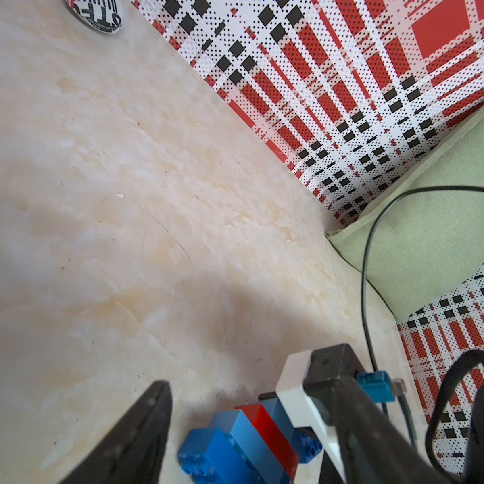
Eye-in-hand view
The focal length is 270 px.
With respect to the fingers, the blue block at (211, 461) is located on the left.
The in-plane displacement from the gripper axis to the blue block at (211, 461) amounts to 0.027 metres to the left and 0.122 metres down.
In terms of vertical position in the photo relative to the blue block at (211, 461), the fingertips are further up.
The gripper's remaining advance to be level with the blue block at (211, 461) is 0.040 metres.
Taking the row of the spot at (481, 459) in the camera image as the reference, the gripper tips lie above it.
